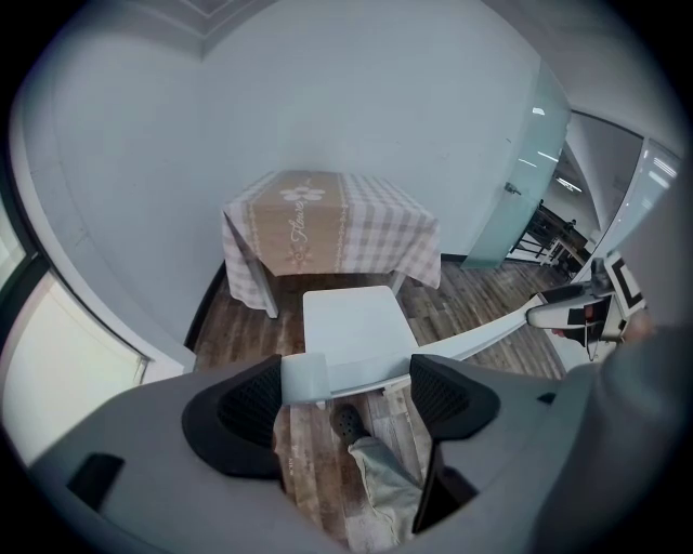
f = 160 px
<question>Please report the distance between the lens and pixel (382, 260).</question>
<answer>27.4 inches</answer>
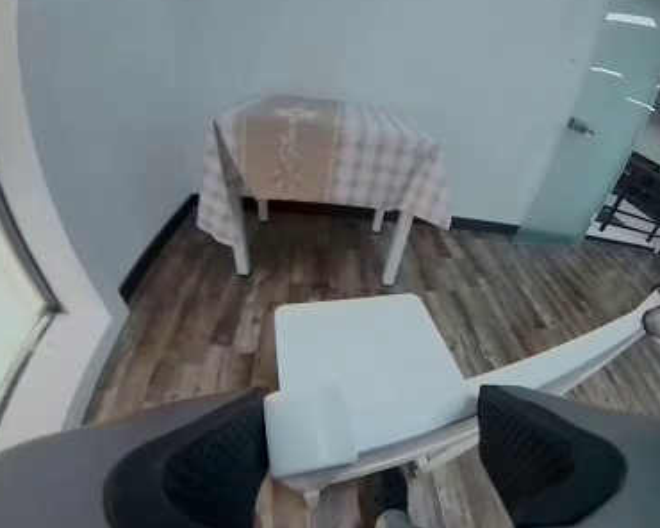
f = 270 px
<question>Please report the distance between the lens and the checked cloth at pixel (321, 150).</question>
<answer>35.2 inches</answer>
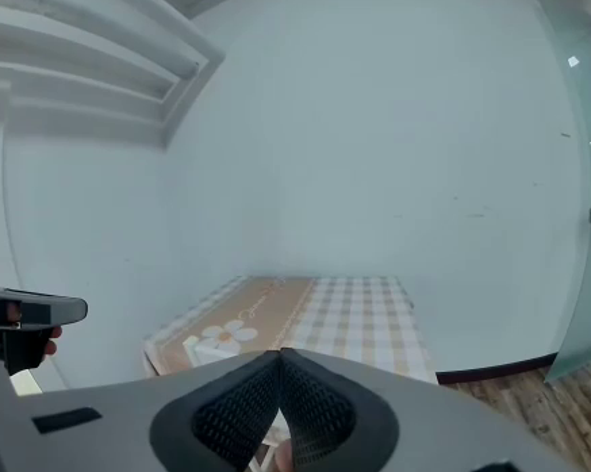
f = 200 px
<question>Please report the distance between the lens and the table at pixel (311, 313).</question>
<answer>24.4 inches</answer>
